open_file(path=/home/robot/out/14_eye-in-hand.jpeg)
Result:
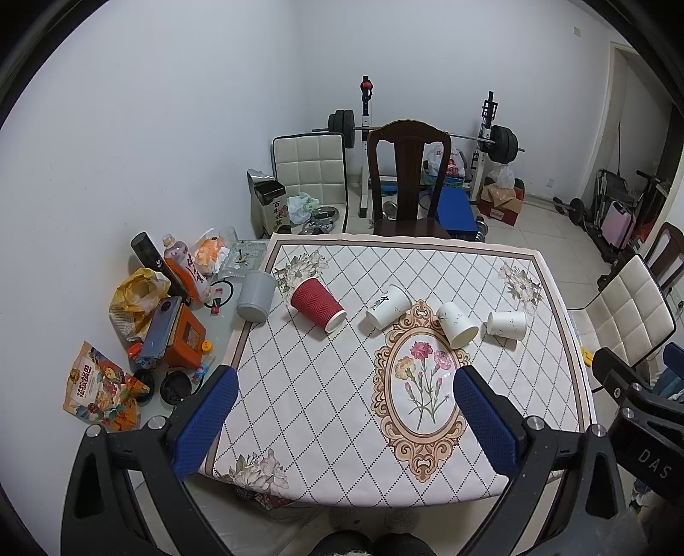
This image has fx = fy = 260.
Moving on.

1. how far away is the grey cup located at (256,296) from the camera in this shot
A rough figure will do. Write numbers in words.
five hundred seventy millimetres
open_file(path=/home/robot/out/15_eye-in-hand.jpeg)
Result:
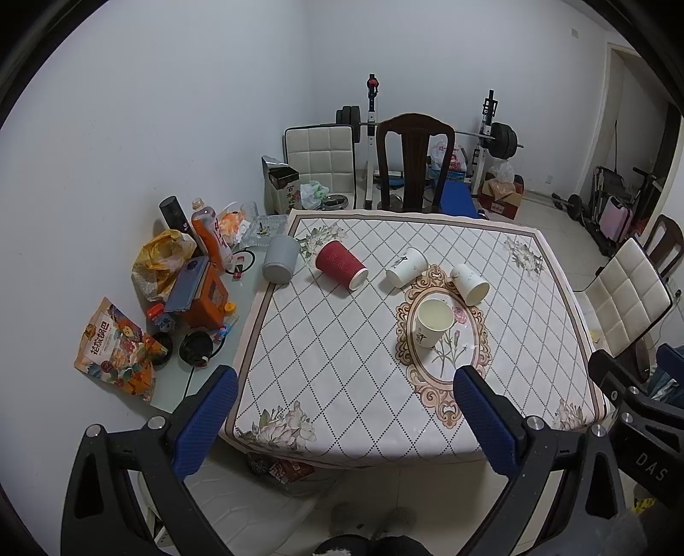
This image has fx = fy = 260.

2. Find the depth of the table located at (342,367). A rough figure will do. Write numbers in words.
five hundred millimetres
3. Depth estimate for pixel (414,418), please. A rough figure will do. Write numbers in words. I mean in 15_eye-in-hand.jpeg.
four hundred twenty-five millimetres
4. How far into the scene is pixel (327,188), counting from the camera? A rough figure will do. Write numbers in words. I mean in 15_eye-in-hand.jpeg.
one thousand four hundred three millimetres
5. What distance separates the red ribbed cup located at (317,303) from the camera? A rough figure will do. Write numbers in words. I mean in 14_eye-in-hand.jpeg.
five hundred fifty-three millimetres
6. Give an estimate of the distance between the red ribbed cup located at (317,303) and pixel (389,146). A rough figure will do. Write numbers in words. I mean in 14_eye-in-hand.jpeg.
two thousand seventy millimetres
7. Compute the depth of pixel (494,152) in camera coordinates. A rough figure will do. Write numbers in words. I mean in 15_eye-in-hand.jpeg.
one thousand seven hundred twelve millimetres
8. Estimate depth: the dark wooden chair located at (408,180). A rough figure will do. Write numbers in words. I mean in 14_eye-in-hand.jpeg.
one thousand one hundred ninety-seven millimetres
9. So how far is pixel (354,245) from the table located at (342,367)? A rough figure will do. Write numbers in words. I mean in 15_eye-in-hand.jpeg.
three hundred fifty-nine millimetres
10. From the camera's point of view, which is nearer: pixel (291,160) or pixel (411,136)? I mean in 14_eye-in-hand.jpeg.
pixel (411,136)
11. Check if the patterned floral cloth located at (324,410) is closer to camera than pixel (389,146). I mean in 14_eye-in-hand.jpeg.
yes
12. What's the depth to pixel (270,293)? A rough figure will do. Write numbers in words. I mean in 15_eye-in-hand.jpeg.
six hundred thirty-three millimetres
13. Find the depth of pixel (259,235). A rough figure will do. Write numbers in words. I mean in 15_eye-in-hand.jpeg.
seven hundred seventy-five millimetres
